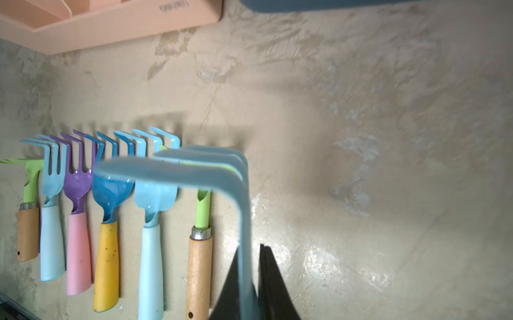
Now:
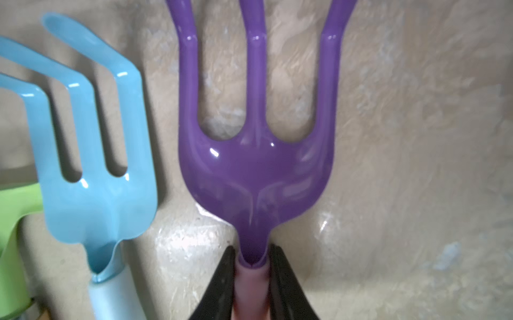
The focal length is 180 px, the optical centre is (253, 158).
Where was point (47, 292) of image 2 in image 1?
[213, 223]
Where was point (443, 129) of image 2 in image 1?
out of view
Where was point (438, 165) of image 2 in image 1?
out of view
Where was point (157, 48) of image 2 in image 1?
[325, 94]
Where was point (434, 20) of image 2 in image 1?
out of view
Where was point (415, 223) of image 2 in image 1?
out of view
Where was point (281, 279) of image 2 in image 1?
on the gripper
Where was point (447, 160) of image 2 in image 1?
out of view
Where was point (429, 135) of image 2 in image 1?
out of view
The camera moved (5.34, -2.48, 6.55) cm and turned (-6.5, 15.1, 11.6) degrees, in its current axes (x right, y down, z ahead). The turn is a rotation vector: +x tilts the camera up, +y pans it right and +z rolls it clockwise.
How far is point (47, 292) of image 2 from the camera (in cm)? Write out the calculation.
Match in image 1: (213, 223)
Lens distortion: small, but non-square pixels can throw off triangulation
Estimated depth ≈ 11.6 cm
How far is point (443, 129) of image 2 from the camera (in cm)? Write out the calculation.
Match in image 1: out of view, so can't triangulate
Estimated depth ≈ 8.2 cm
